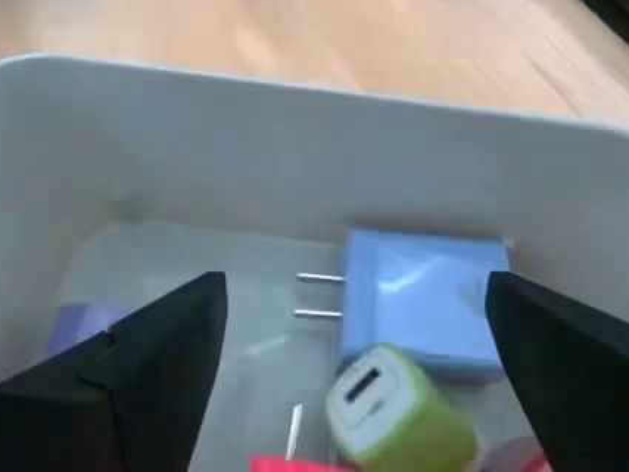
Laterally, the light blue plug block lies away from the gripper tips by 26 millimeters to the right.
